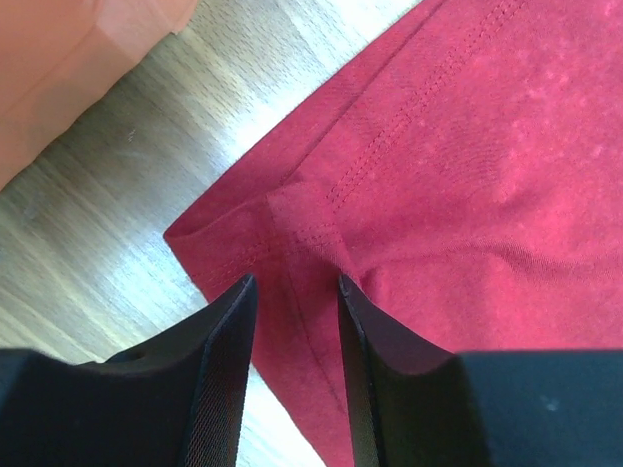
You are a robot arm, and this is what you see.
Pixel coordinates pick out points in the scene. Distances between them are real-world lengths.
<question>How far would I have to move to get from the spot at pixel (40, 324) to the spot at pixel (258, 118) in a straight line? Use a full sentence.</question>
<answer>distance from the spot at pixel (40, 324) to the spot at pixel (258, 118) is roughly 12.7 cm</answer>
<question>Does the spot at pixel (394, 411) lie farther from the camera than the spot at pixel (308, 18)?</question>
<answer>No.</answer>
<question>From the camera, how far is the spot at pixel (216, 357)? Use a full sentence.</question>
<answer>The distance between the lens and the spot at pixel (216, 357) is 8.9 cm.</answer>
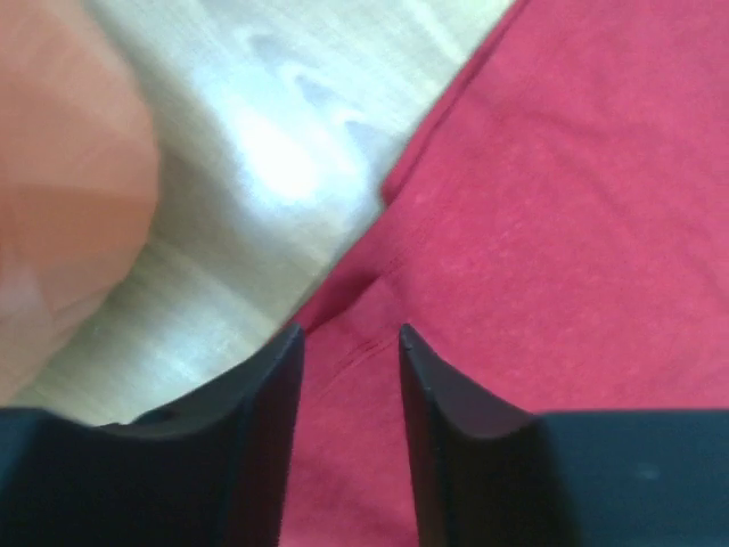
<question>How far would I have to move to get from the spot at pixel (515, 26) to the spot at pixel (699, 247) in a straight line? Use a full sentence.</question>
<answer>distance from the spot at pixel (515, 26) to the spot at pixel (699, 247) is roughly 14.8 cm</answer>
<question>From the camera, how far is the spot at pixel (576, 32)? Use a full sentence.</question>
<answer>The distance between the lens and the spot at pixel (576, 32) is 20.6 cm.</answer>
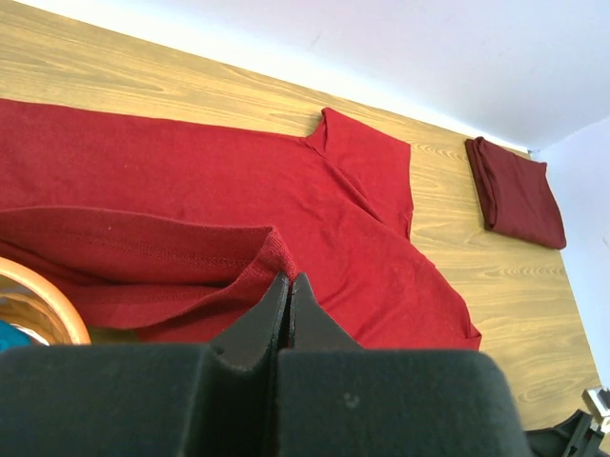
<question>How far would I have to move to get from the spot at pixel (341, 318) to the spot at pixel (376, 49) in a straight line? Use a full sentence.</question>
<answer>distance from the spot at pixel (341, 318) to the spot at pixel (376, 49) is roughly 41.0 cm</answer>
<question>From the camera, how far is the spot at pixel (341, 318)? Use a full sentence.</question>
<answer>The distance between the lens and the spot at pixel (341, 318) is 49.2 cm.</answer>
